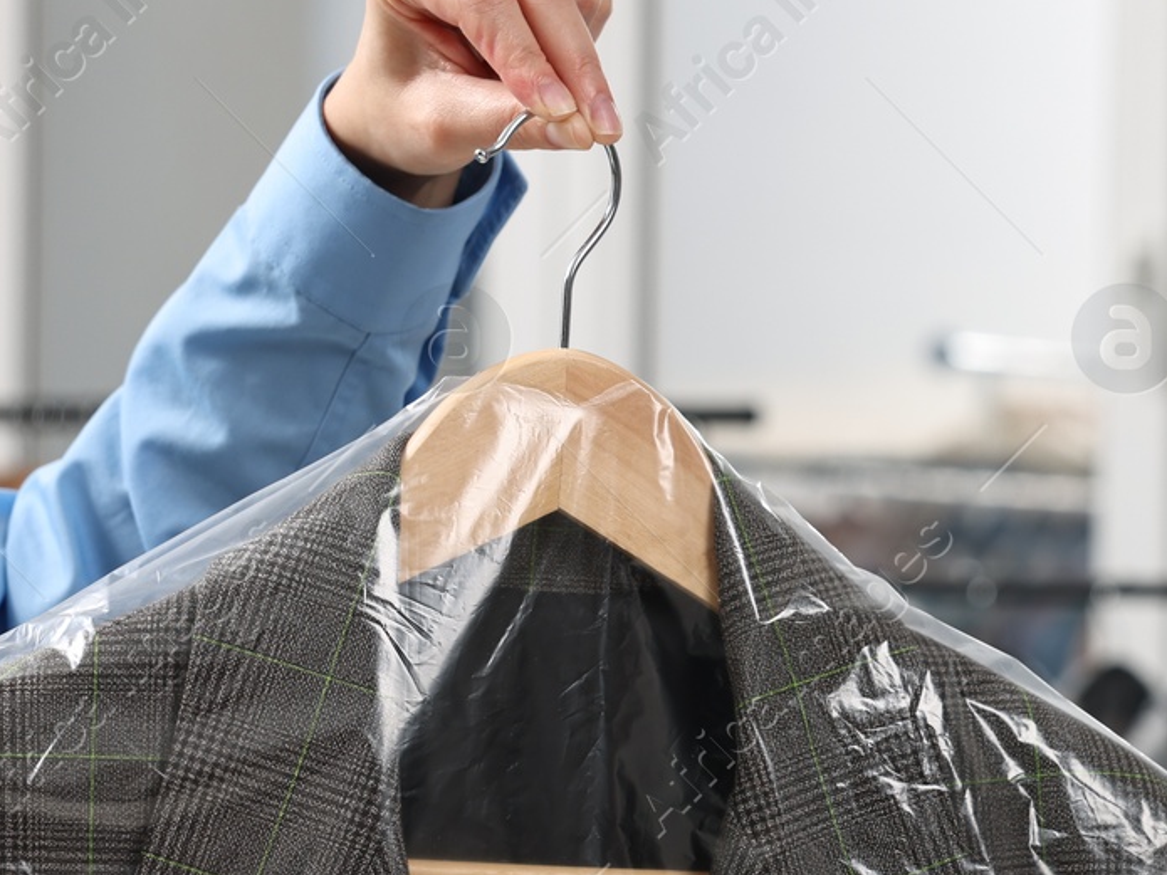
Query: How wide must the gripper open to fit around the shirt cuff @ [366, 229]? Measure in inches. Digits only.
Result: 3.1
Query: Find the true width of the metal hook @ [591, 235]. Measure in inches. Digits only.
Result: 1.8
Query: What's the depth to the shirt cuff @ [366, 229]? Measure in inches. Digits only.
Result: 32.3
